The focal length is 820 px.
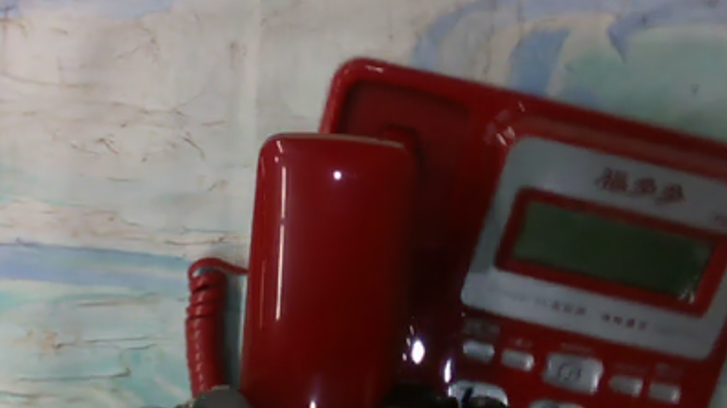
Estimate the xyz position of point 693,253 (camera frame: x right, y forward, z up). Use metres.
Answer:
(0.112, 0.288, -0.017)

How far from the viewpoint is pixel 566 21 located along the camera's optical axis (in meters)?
0.335

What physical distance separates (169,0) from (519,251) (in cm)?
16.7

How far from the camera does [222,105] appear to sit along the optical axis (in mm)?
332

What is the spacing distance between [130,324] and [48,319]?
0.034 meters

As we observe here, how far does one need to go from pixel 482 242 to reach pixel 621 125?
62 millimetres

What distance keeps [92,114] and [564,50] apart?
0.193 m

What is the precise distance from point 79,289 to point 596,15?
0.780ft

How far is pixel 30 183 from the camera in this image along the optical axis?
1.086ft

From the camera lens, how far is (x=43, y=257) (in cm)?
33.5

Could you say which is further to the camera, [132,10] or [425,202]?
[132,10]

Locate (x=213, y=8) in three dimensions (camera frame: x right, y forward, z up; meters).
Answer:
(-0.060, 0.326, 0.078)

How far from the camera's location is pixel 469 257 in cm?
29.2

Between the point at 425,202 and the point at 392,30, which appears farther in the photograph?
the point at 392,30

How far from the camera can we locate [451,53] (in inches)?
13.15

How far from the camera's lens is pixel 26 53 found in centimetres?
32.4

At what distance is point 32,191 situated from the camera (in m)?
0.331

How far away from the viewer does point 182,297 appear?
33.9 cm

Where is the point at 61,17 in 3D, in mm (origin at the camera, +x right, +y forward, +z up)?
(-120, 323, 74)

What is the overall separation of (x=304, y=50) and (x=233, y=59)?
29 millimetres

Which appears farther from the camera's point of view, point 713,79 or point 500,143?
point 713,79
